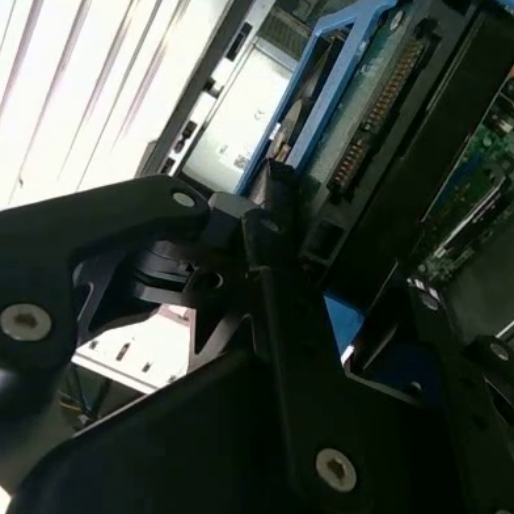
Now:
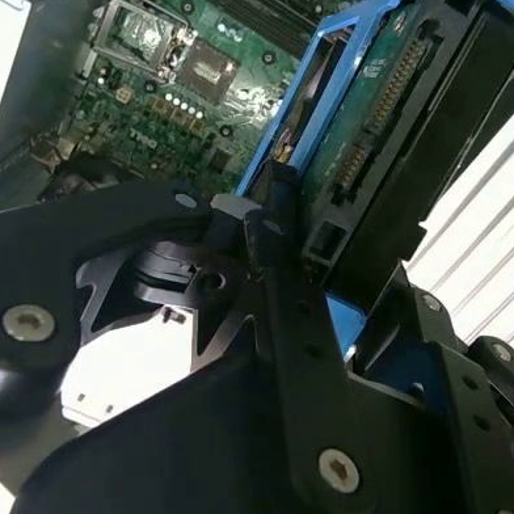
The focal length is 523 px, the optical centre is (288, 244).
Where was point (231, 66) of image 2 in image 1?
hidden
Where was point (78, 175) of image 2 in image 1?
hidden
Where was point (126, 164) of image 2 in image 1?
hidden
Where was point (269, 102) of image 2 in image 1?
hidden
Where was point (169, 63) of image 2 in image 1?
hidden
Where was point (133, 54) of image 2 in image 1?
hidden
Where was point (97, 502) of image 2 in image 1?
on the gripper
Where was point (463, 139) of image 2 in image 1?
on the gripper
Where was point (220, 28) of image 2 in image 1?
hidden
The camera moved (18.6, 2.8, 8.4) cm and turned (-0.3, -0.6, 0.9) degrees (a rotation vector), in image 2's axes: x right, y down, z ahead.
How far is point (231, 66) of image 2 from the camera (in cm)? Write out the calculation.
Match in image 1: hidden, so can't triangulate
Depth ≈ 43.4 cm
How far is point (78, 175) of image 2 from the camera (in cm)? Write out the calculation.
Match in image 1: hidden, so can't triangulate
Depth ≈ 40.6 cm
